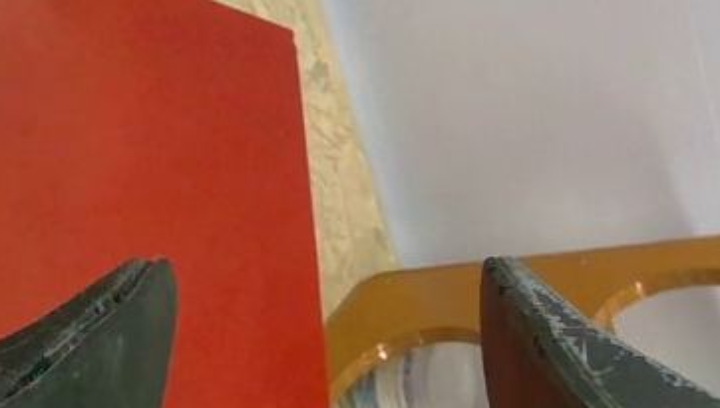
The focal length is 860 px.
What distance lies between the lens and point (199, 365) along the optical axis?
0.333 m

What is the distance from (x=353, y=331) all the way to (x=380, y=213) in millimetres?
128

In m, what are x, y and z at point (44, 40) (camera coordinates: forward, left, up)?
(0.288, 0.107, 0.056)

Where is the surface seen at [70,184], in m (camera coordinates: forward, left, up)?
(0.291, 0.098, 0.007)

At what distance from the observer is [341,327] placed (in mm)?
540

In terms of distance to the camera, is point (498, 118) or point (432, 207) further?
point (432, 207)

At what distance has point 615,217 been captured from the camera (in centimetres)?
57.8

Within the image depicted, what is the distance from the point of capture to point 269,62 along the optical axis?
398 mm

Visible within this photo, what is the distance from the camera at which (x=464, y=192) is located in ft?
2.039

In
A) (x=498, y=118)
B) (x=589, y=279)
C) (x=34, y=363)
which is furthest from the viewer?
(x=498, y=118)

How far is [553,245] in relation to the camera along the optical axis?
605 millimetres

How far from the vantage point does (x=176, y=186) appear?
33.4 cm

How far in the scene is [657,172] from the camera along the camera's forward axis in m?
0.555

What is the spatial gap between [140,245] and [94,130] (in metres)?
0.045

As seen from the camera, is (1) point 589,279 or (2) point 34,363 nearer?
(2) point 34,363

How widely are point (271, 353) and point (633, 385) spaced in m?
0.290

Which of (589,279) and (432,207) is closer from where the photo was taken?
(589,279)

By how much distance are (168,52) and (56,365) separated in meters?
0.261

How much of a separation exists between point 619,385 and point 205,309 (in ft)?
0.870

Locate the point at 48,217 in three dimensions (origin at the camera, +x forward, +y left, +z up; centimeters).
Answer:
(28.2, 10.2, -0.4)

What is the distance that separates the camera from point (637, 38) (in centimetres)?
53.3

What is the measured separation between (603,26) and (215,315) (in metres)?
0.330

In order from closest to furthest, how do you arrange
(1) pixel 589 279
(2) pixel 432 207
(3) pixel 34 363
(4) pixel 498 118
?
1. (3) pixel 34 363
2. (1) pixel 589 279
3. (4) pixel 498 118
4. (2) pixel 432 207
